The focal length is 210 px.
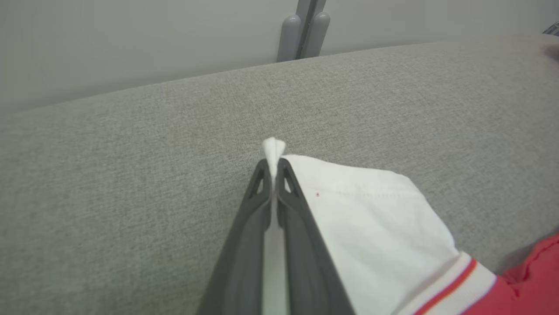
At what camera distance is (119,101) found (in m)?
0.169

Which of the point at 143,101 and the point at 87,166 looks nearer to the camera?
the point at 87,166

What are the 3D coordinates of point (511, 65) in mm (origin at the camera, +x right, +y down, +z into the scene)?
(283, -103, 247)

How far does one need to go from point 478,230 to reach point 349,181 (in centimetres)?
8.8

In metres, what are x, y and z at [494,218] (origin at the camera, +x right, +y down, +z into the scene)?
(0.144, 0.047, 0.137)

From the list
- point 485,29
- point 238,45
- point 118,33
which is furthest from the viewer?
point 485,29

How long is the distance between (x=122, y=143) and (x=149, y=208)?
56 mm

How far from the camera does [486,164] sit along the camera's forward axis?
160mm

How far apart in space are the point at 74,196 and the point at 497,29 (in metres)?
1.021

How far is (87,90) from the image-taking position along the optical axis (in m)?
0.430

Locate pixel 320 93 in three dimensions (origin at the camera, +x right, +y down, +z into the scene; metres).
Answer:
(0.036, -0.049, 0.188)

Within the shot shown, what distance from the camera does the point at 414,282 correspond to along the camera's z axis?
0.114 meters

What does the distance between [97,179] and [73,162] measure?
0.98 inches

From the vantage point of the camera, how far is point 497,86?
0.714 ft

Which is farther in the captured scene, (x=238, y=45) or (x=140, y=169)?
(x=238, y=45)

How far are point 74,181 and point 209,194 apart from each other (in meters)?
0.087

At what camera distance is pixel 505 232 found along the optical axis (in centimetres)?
13.3

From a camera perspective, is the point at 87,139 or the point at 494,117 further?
the point at 494,117

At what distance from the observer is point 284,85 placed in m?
0.191

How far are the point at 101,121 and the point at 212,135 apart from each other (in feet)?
0.278

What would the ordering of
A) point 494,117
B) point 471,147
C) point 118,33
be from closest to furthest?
1. point 471,147
2. point 494,117
3. point 118,33

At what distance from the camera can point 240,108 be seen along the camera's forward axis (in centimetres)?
17.2

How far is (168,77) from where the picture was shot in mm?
461
